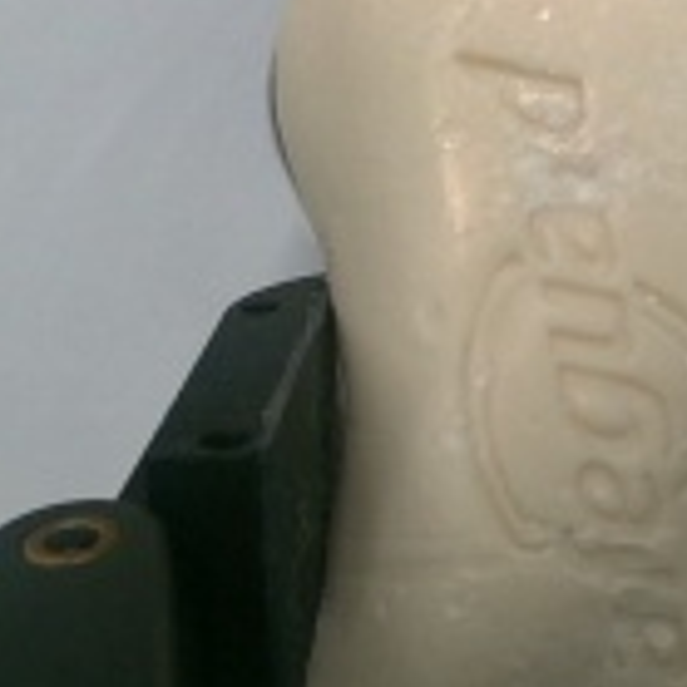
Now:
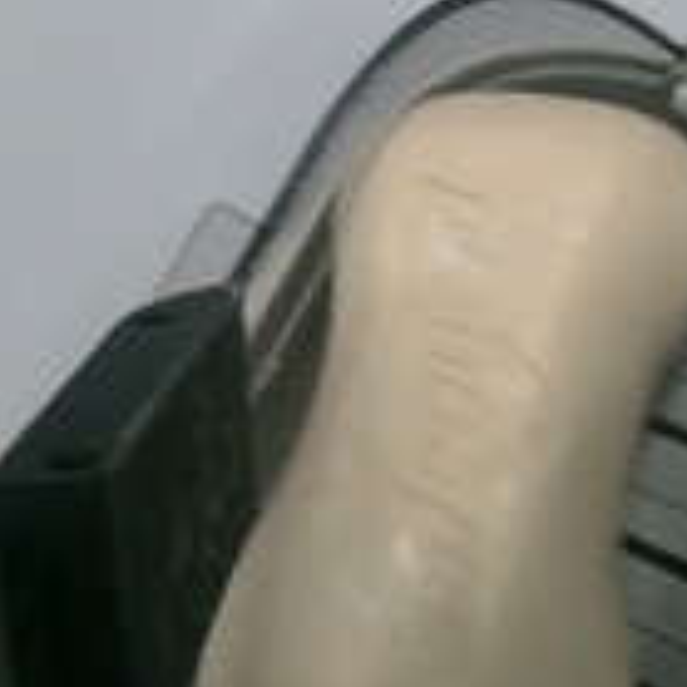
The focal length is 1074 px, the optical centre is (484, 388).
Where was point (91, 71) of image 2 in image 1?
out of view
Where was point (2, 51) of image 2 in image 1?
out of view
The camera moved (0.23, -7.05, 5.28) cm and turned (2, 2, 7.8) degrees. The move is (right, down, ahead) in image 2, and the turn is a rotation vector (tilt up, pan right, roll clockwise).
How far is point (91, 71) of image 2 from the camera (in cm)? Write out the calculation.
Match in image 1: out of view, so can't triangulate
Depth ≈ 20.4 cm
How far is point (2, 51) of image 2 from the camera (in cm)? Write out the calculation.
Match in image 1: out of view, so can't triangulate
Depth ≈ 20.5 cm
